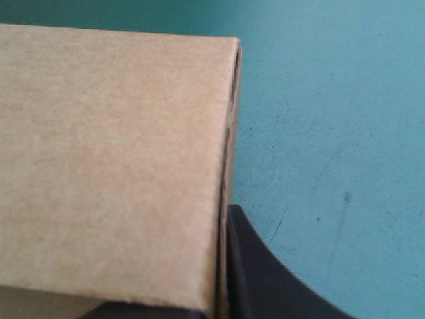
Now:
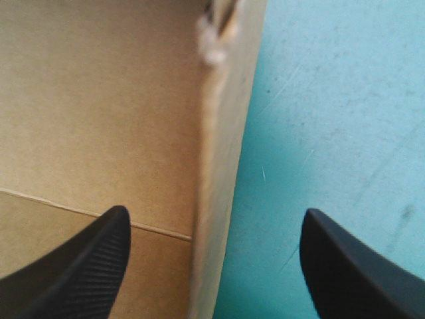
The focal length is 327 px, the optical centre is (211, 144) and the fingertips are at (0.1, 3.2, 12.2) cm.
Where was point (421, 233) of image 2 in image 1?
[359, 210]
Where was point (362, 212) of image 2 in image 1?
[319, 198]
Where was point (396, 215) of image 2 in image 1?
[340, 199]
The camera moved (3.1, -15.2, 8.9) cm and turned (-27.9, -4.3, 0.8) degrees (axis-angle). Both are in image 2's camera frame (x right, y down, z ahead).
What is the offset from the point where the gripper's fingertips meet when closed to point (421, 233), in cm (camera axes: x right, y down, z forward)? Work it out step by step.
Match in image 1: (359, 210)
Lens distortion: small
Corrected for the turn = (359, 210) rotated by (27.9, 4.3, -0.8) degrees = (394, 44)
Disparity in y = 44 - 233 = -189 px
Pixels from centre = 44 - 144 = -100 px
Depth = (focal length * move down - pixels from centre * move ahead) / disparity = (327 * (-15.2) - (-100) * 8.9) / (-189) = (-4970.4 - (-890)) / (-189) = -4080.4 / (-189) = 21.6 cm
Right of the camera ≈ 13.7 cm
Down from the camera ≈ 5.8 cm
Offset = (right, down, depth) - fingertips = (13.7, 5.8, 21.6) - (0.1, 3.2, 12.2) = (13.6, 2.6, 9.4) cm
Between the fingers? no
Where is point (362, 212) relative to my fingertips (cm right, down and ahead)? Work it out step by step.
Match in image 1: (319, 198)
Lens distortion: small
Corrected for the turn = (319, 198) rotated by (27.9, 4.3, -0.8) degrees = (352, 32)
Disparity in y = 32 - 212 = -180 px
Pixels from centre = 32 - 144 = -112 px
Depth = (focal length * move down - pixels from centre * move ahead) / disparity = (327 * (-15.2) - (-112) * 8.9) / (-180) = (-4970.4 - (-996.8)) / (-180) = -3973.6 / (-180) = 22.1 cm
Right of the camera = (x - centre x) * depth / focal length = (362 - 211) * 22.1 / 327 = 10.2 cm
Down from the camera = (y - centre y) * depth / focal length = (212 - 144) * 22.1 / 327 = 4.6 cm
Offset = (right, down, depth) - fingertips = (10.2, 4.6, 22.1) - (0.1, 3.2, 12.2) = (10.1, 1.4, 9.9) cm
Between the fingers? no
